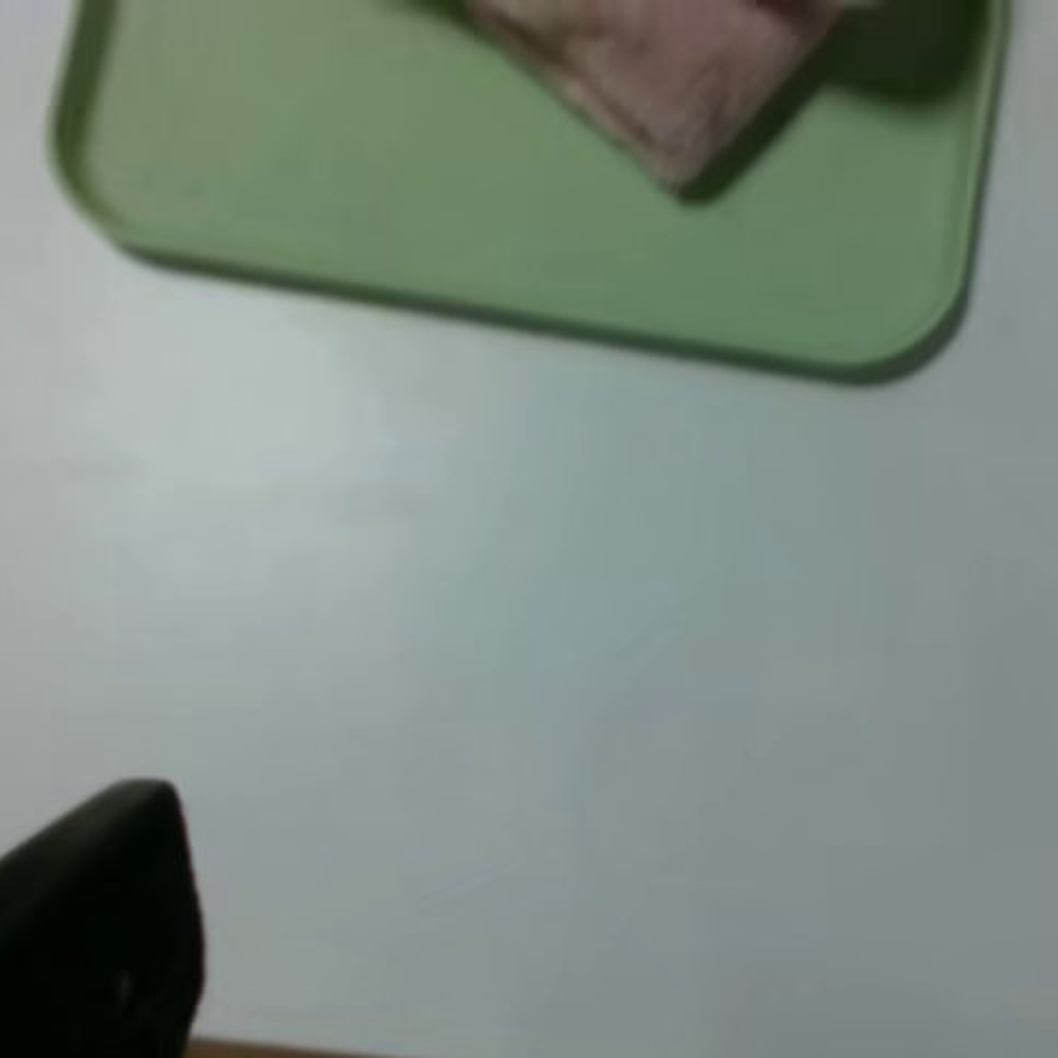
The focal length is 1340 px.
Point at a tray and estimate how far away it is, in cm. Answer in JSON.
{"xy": [380, 199], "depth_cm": 39.5}
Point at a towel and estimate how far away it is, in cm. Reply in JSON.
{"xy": [666, 76], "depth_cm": 36.7}
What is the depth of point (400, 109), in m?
0.398
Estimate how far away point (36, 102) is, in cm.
40.2
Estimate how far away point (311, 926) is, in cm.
36.9
